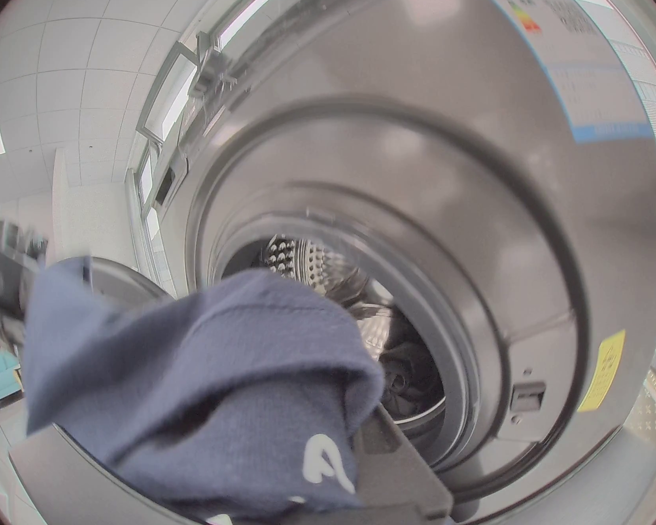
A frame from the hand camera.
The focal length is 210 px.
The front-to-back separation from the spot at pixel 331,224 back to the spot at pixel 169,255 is 21.0cm.
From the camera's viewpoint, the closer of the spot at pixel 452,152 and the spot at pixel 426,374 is the spot at pixel 452,152.
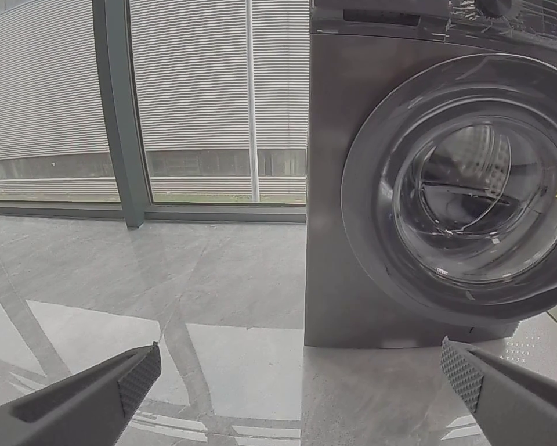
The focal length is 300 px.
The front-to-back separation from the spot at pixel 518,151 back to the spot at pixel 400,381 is 19.5cm.
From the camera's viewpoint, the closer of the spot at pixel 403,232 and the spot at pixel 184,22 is the spot at pixel 403,232.
